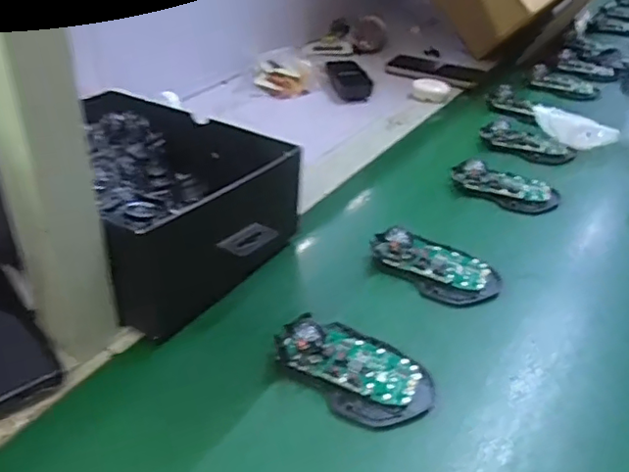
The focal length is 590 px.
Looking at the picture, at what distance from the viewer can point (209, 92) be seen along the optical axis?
0.918 m

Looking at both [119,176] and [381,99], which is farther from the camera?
[381,99]

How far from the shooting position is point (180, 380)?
1.367ft

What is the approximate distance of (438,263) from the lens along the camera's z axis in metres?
0.534

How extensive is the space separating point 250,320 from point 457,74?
0.736 metres

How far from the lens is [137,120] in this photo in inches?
23.99

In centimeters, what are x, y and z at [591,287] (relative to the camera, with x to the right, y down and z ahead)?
(24.9, 4.6, 53.1)

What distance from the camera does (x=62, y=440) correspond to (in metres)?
0.371

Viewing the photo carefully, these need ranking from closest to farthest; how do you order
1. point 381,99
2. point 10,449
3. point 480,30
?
point 10,449 → point 381,99 → point 480,30

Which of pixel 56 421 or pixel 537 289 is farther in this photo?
pixel 537 289

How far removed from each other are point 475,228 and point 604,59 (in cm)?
77.2

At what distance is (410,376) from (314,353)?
0.071 m

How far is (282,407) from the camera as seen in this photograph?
15.84 inches

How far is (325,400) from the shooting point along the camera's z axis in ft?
1.331

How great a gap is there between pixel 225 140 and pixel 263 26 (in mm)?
728

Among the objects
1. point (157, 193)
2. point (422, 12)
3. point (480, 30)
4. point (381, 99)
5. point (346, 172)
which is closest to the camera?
point (157, 193)

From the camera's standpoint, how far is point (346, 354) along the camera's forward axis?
17.02 inches

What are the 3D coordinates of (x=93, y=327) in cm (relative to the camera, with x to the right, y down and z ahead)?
(-15.4, 6.4, 41.2)

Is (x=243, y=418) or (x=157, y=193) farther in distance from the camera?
(x=157, y=193)

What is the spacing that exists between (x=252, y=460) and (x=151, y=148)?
35.0 cm

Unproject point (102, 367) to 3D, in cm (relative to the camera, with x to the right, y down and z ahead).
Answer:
(-15.0, 9.3, 41.8)

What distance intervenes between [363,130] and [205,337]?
1.438ft

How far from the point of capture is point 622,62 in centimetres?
116.0
